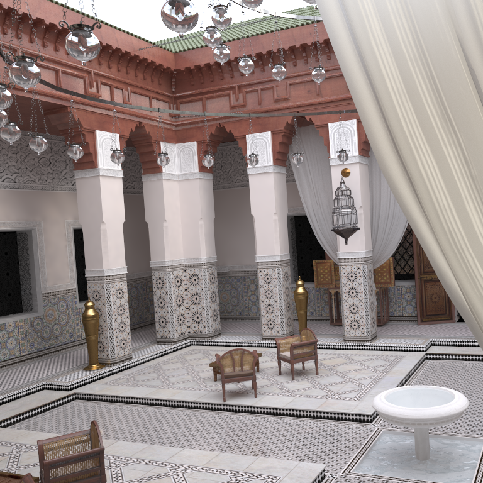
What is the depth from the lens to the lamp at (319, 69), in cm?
307.7
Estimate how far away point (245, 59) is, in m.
2.77
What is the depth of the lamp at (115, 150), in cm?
321.6
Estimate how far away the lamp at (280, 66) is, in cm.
297.8
